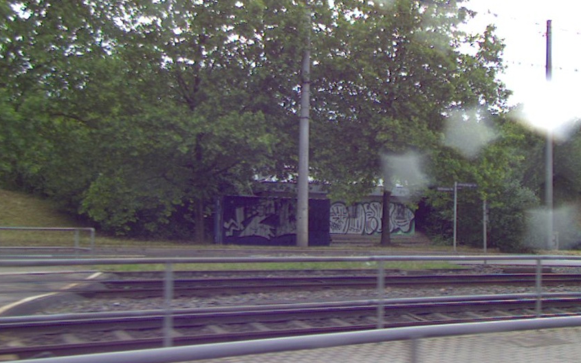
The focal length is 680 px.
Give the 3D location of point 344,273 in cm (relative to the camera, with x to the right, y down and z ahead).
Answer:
(131, 217, 1648)

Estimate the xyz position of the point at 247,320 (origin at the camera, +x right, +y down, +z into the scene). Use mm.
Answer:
(-602, 1845, 9215)

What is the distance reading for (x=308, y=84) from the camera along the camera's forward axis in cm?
3120

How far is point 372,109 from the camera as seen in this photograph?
30561 mm

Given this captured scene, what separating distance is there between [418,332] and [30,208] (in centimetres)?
3771

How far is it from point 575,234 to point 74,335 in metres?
45.8

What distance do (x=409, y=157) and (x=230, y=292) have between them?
2079cm

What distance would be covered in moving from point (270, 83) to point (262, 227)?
819 cm

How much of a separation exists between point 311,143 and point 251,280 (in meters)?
18.7

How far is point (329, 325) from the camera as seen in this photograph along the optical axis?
27.8 feet

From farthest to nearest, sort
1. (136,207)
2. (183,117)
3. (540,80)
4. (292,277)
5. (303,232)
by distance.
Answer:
(136,207)
(540,80)
(303,232)
(183,117)
(292,277)

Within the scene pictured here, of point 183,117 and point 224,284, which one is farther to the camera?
point 183,117

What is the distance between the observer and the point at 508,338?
7.44 m

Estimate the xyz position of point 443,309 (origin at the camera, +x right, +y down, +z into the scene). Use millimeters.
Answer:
(2526, 2035, 11171)

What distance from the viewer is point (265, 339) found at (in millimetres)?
7966

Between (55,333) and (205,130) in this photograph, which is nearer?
(55,333)

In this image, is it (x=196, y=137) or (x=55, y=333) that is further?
(x=196, y=137)

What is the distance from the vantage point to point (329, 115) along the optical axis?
108 ft

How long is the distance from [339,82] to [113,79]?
530 inches

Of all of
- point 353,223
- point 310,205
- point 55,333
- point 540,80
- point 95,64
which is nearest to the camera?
point 55,333

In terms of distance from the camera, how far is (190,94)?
31.8 meters

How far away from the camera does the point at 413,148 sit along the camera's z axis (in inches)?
1209

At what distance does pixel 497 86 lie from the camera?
3612cm
